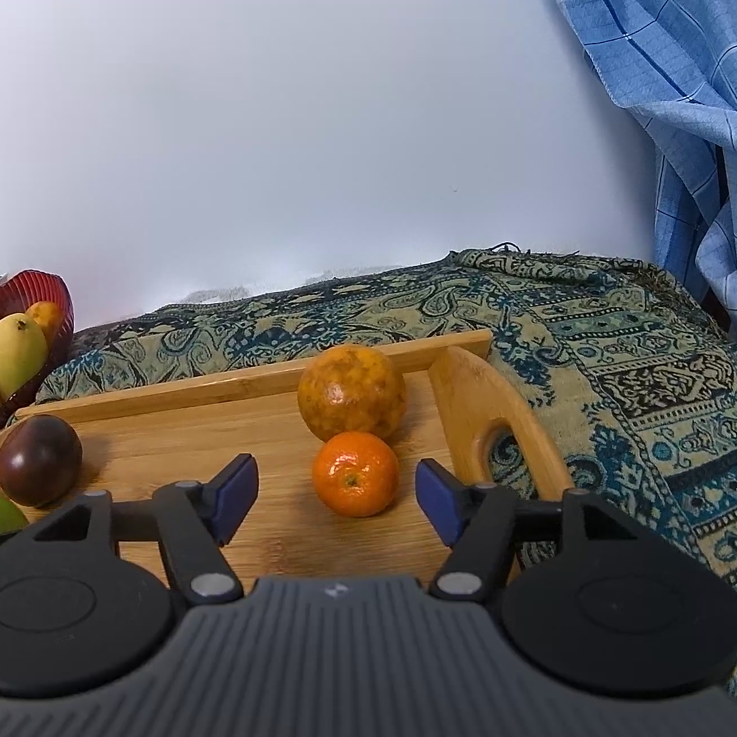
To look directly at the tray at pixel [172, 431], should a person sharing the camera's viewpoint turn left or right?
(A) left
(B) right

A

For someone looking through this camera's viewfinder, is the tray at pixel [172, 431] on their right or left?
(A) left
(B) right

A

